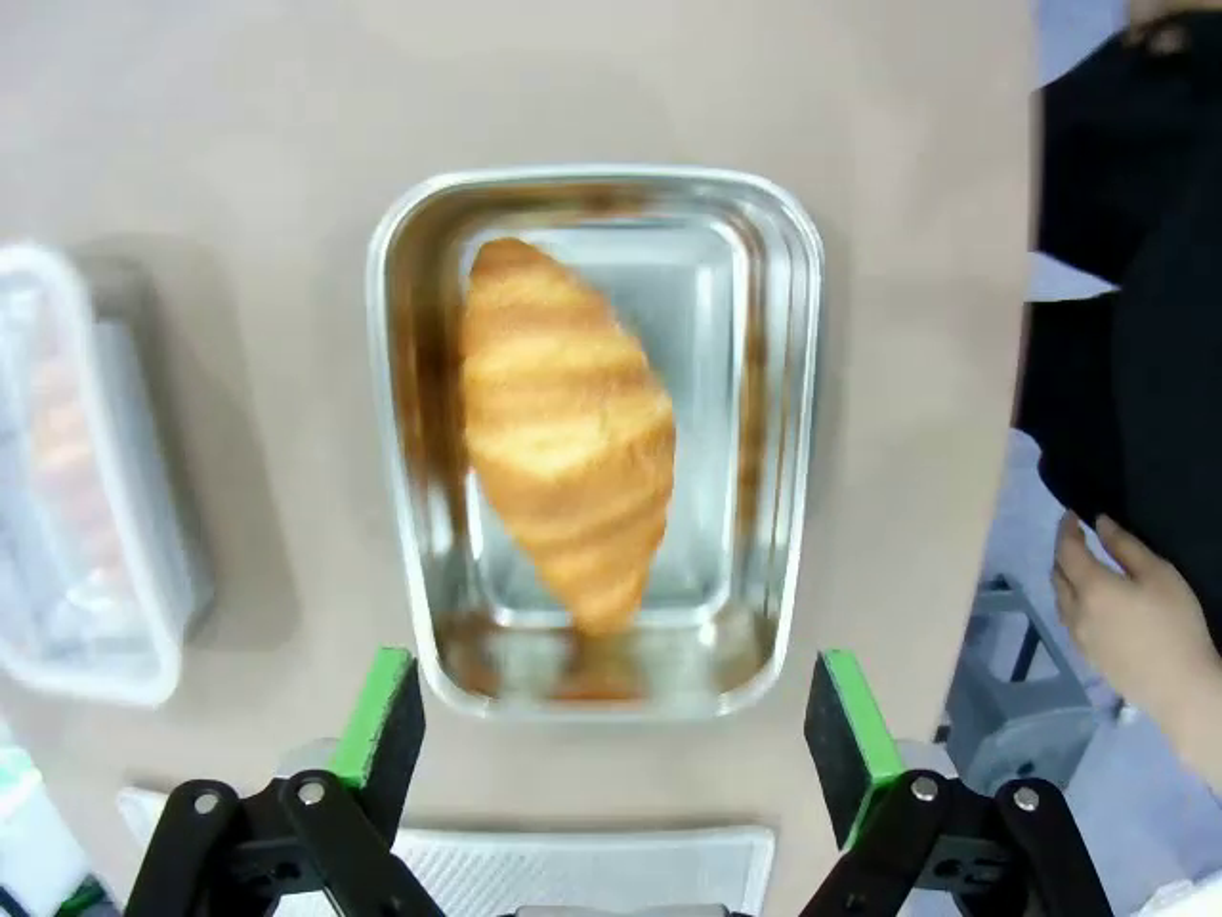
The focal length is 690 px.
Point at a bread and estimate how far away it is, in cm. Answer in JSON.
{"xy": [566, 405], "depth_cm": 20.6}
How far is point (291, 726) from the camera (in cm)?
31.4
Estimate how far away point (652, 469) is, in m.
0.22
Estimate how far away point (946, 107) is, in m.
0.21
